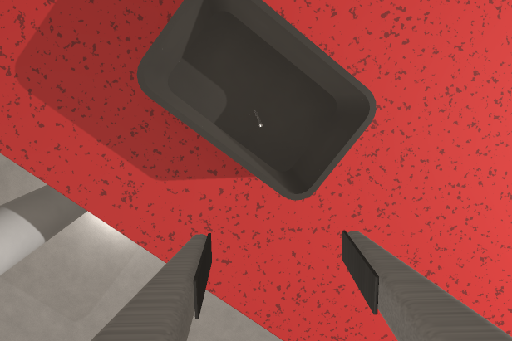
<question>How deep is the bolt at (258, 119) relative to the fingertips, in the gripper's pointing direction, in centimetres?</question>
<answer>19.2 centimetres from the fingertips.</answer>
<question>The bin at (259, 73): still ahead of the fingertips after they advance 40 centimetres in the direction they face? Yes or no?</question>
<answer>No.</answer>
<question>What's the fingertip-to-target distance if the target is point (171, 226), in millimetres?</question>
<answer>That's about 231 millimetres.</answer>
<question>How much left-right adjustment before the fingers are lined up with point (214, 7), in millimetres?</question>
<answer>Looks like 44 millimetres to the left.</answer>
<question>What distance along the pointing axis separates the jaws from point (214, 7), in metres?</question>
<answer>Roughly 0.178 metres ahead of the tips.</answer>
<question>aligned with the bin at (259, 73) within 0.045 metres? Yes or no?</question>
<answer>No.</answer>
